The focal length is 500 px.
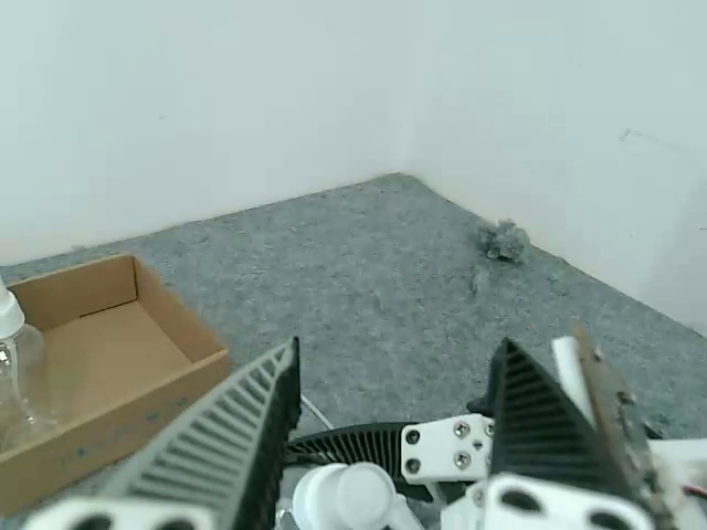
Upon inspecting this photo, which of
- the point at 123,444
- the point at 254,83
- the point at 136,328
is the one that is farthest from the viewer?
the point at 254,83

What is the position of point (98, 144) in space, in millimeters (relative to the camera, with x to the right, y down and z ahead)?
(-287, -145, 567)

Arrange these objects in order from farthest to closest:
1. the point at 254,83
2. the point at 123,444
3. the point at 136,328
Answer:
the point at 254,83, the point at 136,328, the point at 123,444

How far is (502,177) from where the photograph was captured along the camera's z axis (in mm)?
853

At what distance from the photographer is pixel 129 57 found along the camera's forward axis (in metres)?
0.55

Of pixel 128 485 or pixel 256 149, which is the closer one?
pixel 128 485

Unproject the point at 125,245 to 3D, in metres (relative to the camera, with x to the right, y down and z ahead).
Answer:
(-0.289, -0.034, 0.635)

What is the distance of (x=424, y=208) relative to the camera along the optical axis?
0.84 meters

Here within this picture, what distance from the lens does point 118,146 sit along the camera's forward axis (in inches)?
22.96

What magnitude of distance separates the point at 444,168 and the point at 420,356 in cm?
48.1

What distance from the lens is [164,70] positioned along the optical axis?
57.9 centimetres

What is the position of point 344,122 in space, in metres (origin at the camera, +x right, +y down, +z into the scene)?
(-0.014, -0.247, 0.818)

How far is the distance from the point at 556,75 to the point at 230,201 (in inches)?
20.26

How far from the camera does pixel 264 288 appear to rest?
0.60 meters

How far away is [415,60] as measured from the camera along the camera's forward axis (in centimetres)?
86.4

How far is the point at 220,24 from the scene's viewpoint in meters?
0.60

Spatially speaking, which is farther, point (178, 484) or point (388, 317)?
point (388, 317)

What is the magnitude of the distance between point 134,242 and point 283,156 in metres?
0.25

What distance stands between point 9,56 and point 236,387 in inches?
20.76

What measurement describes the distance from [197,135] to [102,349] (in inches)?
11.91

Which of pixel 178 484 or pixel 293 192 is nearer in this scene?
pixel 178 484

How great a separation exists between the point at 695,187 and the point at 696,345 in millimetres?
209

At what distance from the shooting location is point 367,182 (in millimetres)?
874
